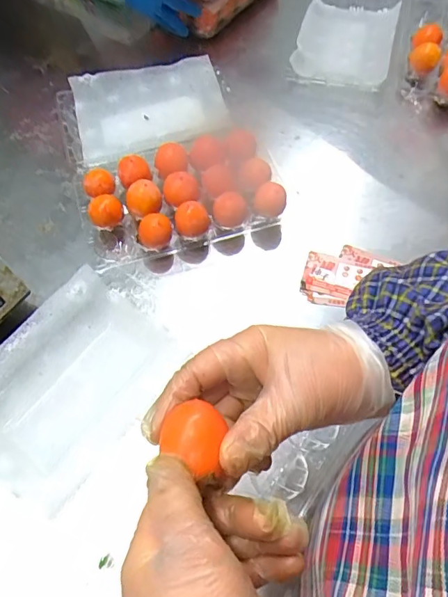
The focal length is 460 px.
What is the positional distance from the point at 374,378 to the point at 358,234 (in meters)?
0.32

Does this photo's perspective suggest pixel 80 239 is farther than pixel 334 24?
No

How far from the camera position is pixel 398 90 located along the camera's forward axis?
0.64 metres

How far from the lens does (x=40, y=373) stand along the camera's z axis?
0.44m

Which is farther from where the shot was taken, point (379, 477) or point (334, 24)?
point (334, 24)

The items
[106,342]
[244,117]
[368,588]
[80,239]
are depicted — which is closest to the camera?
[368,588]

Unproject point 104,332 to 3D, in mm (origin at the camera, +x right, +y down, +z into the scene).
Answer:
(-122, 35, 474)

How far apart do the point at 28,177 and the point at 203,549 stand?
0.53m

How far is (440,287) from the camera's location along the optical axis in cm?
28.6

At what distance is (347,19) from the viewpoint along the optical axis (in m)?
0.74

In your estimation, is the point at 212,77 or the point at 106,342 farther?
the point at 212,77

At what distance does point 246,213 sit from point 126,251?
0.14m

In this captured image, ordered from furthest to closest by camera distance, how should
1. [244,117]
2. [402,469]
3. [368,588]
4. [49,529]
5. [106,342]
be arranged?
[244,117]
[106,342]
[49,529]
[402,469]
[368,588]

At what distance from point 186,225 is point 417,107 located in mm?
392

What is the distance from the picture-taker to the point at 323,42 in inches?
27.14

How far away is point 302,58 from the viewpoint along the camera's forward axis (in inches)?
26.30

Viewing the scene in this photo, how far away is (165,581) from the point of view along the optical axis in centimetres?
18.4

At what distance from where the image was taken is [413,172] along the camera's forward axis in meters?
0.60

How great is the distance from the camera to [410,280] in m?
0.31

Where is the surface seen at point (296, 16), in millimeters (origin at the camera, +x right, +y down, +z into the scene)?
(127, -493, 808)

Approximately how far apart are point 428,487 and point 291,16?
84.3 centimetres

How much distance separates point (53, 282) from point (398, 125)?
500 millimetres

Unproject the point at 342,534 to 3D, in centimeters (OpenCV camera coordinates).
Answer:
(5.9, 11.8, 23.1)
